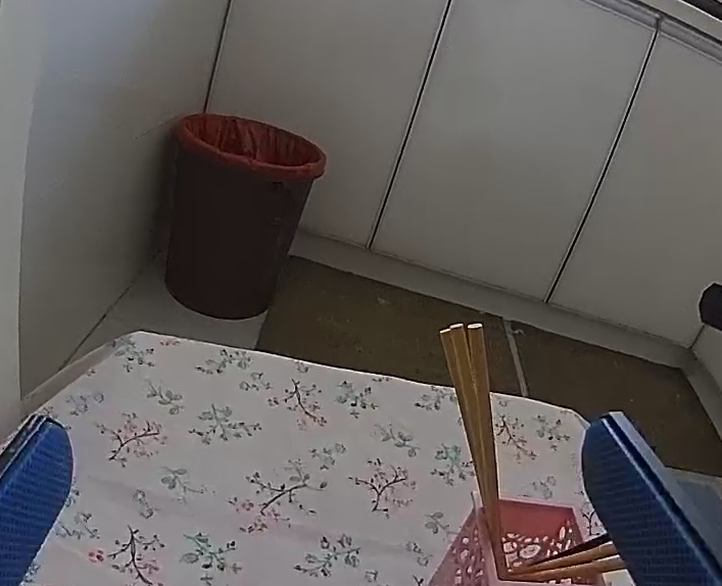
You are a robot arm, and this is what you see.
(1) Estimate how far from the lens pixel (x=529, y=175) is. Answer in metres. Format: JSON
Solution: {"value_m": 1.214}
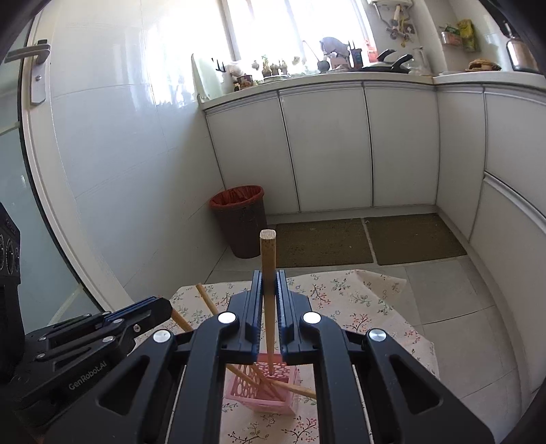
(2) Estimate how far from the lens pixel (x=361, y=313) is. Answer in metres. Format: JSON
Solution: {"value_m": 0.354}
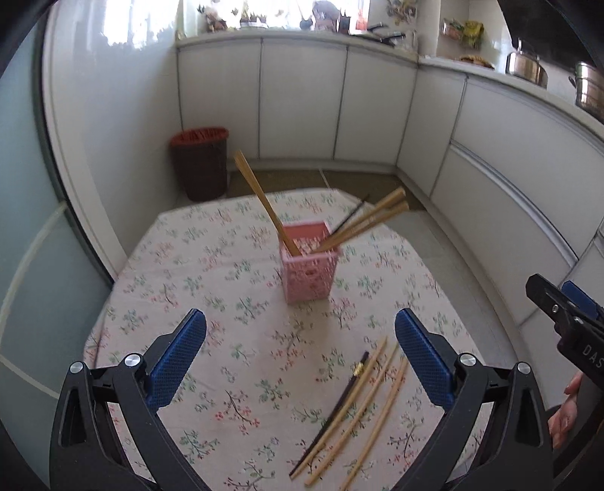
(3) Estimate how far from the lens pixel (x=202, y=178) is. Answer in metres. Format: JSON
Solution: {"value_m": 0.913}
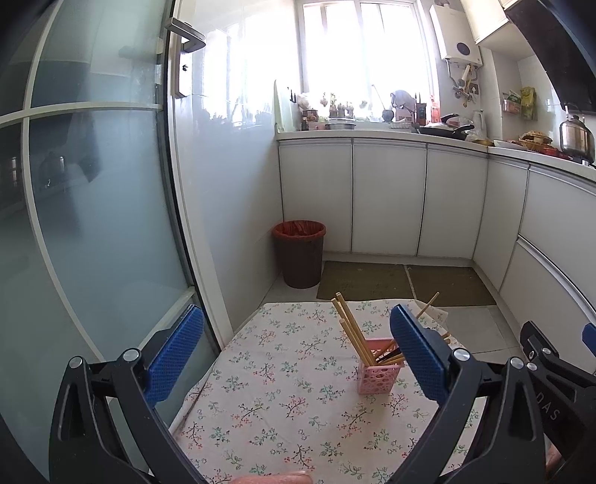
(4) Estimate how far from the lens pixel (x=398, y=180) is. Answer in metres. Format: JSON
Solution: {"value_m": 1.100}
